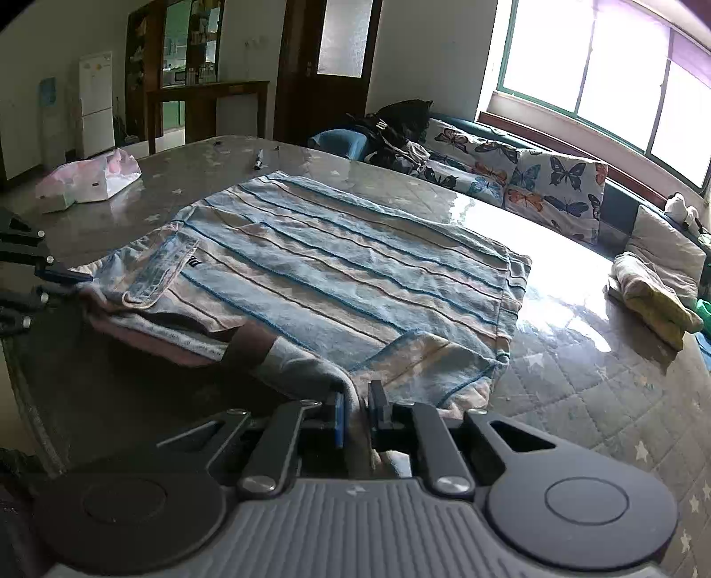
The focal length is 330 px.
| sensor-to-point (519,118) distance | 2.08 m |
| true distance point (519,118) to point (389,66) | 1.12 m |
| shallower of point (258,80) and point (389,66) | point (389,66) |
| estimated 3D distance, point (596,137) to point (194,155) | 2.74 m |
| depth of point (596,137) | 1.80 m |
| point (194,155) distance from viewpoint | 0.62 m |
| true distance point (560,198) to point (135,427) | 2.02 m |
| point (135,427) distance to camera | 0.16 m |
